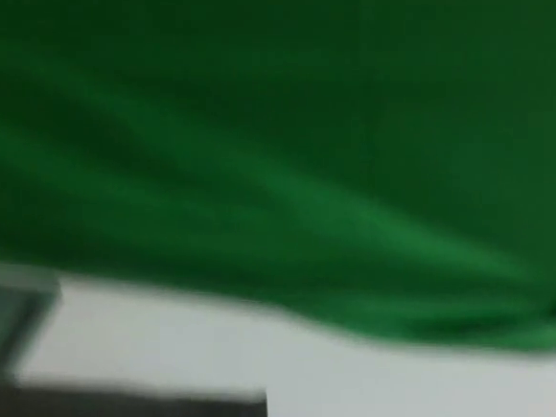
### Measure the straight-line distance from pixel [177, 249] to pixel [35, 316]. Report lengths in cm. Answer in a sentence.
Taking depth into account, pixel [177, 249] and pixel [35, 316] are 11.8 centimeters apart.

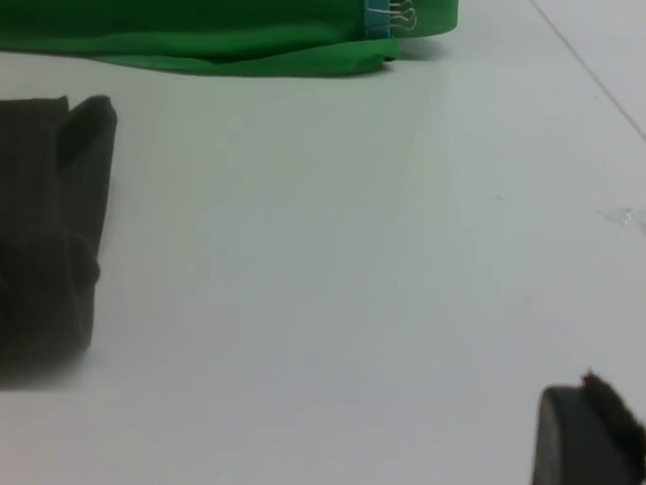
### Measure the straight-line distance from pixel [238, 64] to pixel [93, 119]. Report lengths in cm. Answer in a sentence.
Taking depth into account, pixel [238, 64] and pixel [93, 119] are 17.1 centimeters apart.

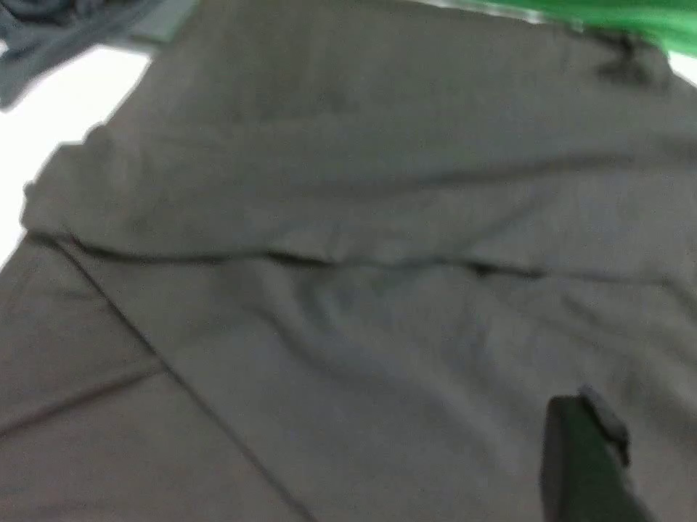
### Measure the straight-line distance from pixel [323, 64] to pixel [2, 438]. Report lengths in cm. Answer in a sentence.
Taking depth into account, pixel [323, 64] and pixel [2, 438] are 33.4 centimeters apart.

